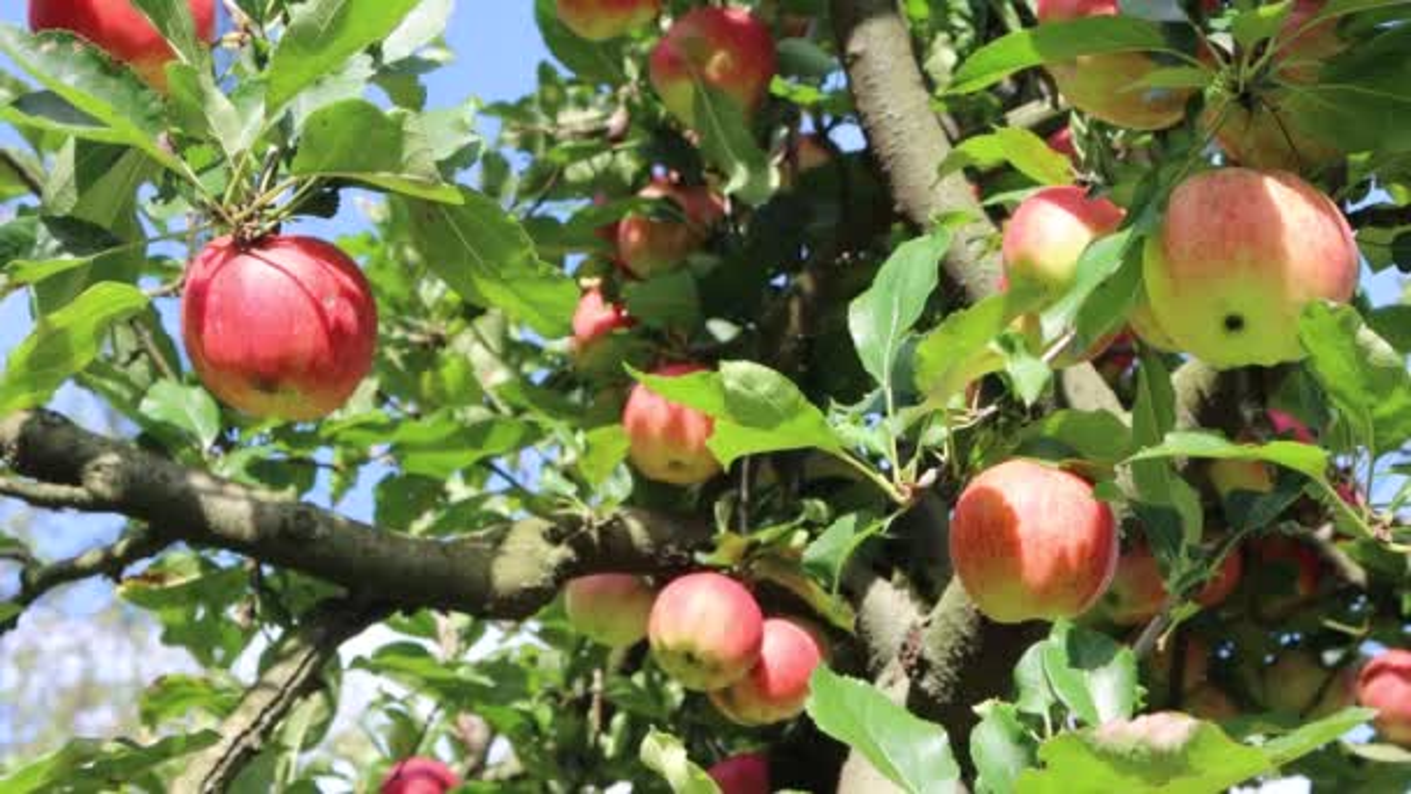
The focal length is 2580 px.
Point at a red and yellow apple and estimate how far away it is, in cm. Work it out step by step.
Pixel: (1247, 265)
Edge pixels: (1156, 321), (1335, 205)
Span in the image = sqrt((1335 - 1156)**2 + (321 - 205)**2) = 213 px
Physical span ~ 7.5 cm
Distance from the camera = focal length * physical span / span in the image = 2580 * 7.5 / 213 = 90.8 cm
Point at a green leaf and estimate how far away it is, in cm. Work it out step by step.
Pixel: (1054, 47)
Edge pixels: (957, 70), (1159, 26)
Span in the image = sqrt((1159 - 957)**2 + (70 - 26)**2) = 207 px
Physical span ~ 7.6 cm
Distance from the camera = focal length * physical span / span in the image = 2580 * 7.6 / 207 = 94.7 cm
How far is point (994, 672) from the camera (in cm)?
115.7
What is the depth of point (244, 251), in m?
1.035
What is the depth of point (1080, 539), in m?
1.021
